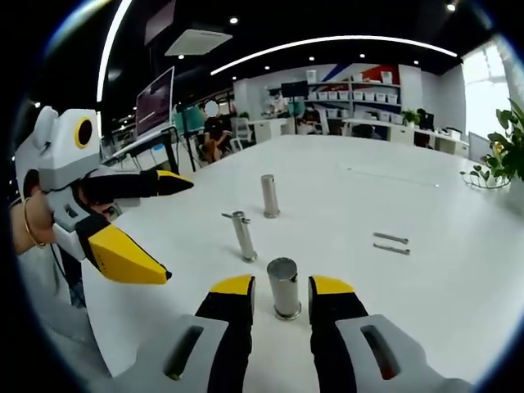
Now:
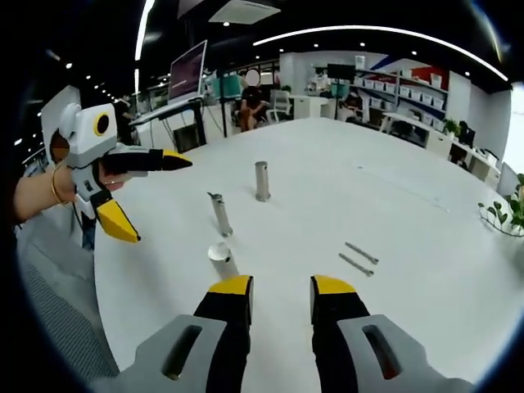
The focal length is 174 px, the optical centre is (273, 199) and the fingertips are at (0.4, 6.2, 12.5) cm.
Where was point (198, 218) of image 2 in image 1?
[209, 249]
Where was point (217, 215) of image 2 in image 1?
[239, 238]
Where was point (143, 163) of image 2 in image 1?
[134, 188]
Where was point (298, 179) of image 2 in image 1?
[298, 190]
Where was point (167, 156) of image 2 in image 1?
[163, 177]
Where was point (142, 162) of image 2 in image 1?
[133, 187]
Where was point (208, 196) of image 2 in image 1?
[224, 218]
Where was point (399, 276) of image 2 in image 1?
[429, 247]
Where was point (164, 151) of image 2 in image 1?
[159, 171]
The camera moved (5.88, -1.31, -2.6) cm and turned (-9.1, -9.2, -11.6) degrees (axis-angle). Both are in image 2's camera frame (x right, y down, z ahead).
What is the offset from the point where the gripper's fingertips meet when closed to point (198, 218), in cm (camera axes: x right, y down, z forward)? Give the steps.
Match in image 1: (209, 249)
Lens distortion: small
With the camera's turn undone = (209, 249) rotated by (9.1, 9.2, 11.6) degrees = (235, 209)
Disparity in x = 235 - 198 = 37 px
Pixels from centre = 235 - 273 = -38 px
Depth = (focal length * move right - pixels from centre * move ahead) / disparity = (174 * 5.88 - (-38) * (-2.6)) / 37 = (1023.12 - 98.8) / 37 = 924.32 / 37 = 25.0 cm
Right of the camera ~ -11.5 cm
Down from the camera ~ 2.9 cm
From the fingertips = (right, down, depth) - fingertips = (-11.5, 2.9, 25.0) - (0.4, 6.2, 12.5) = (-11.9, -3.3, 12.5) cm
Would the fingertips close on that exact spot? no
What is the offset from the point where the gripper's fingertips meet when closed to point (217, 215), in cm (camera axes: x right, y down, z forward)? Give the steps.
Match in image 1: (239, 238)
Lens distortion: small
With the camera's turn undone = (239, 238) rotated by (9.1, 9.2, 11.6) degrees = (264, 205)
Disparity in x = 264 - 217 = 47 px
Pixels from centre = 264 - 273 = -9 px
Depth = (focal length * move right - pixels from centre * move ahead) / disparity = (174 * 5.88 - (-9) * (-2.6)) / 47 = (1023.12 - 23.4) / 47 = 999.72 / 47 = 21.3 cm
Right of the camera ~ -7.1 cm
Down from the camera ~ 2.1 cm
From the fingertips = (right, down, depth) - fingertips = (-7.1, 2.1, 21.3) - (0.4, 6.2, 12.5) = (-7.5, -4.1, 8.8) cm
Would the fingertips close on that exact spot? no
